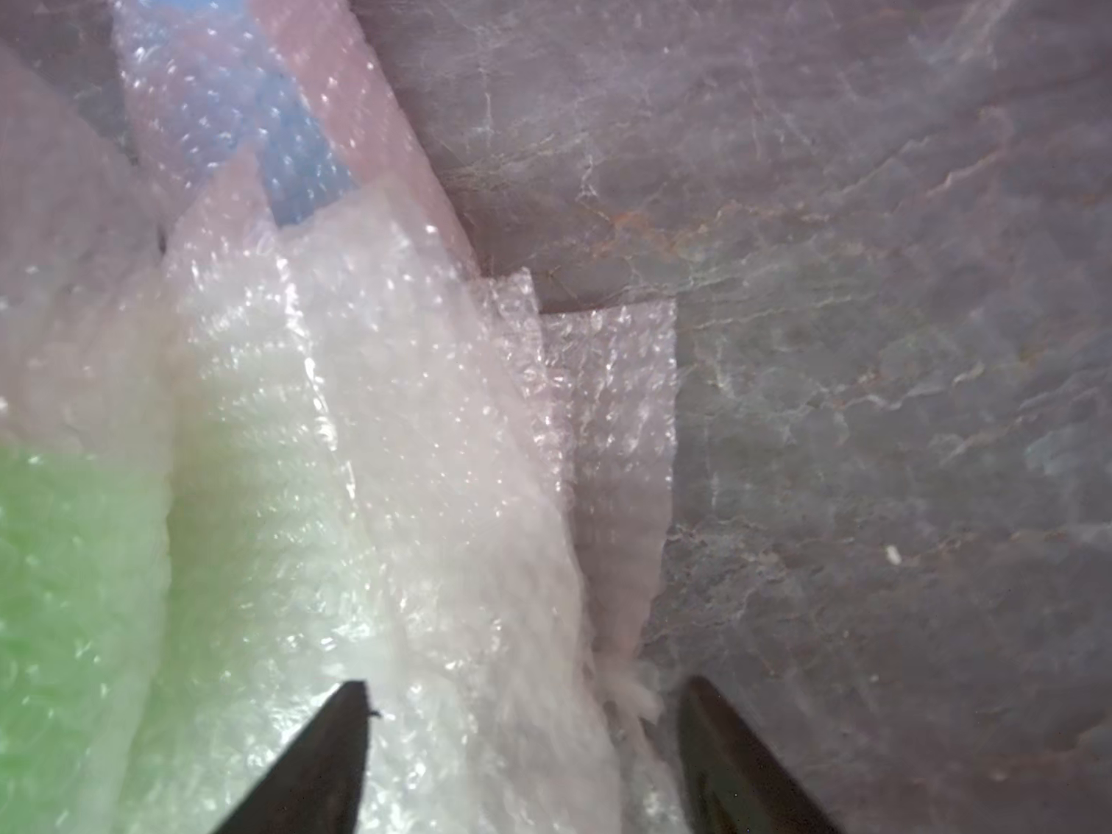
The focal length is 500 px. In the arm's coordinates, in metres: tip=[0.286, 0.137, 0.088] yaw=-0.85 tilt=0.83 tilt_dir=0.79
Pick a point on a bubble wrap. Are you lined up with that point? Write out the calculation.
Bubble wrap: at (331, 609)
Spot straight below the gripper: (535, 681)
Gap right in the image ~ -0.054 m
Gap up in the image ~ 0.019 m
Image right, in the arm's axes = (cos(yaw), sin(yaw)) = (cos(-0.85), sin(-0.85)) = (0.660, -0.751)
Image up, in the arm's axes = (-sin(yaw), cos(yaw)) = (0.751, 0.660)
Move = gap right * image right + gap up * image up = -0.054 * (0.660, -0.751) + 0.019 * (0.751, 0.660) = (-0.021, 0.053) m
New position = tip + move = (0.286, 0.137) + (-0.021, 0.053) = (0.265, 0.190) m
Distance to move = sqrt((-0.021)**2 + 0.053**2) = 0.057 m
Lined up (within 0.02 m)? 0.057 >= 0.02, so no
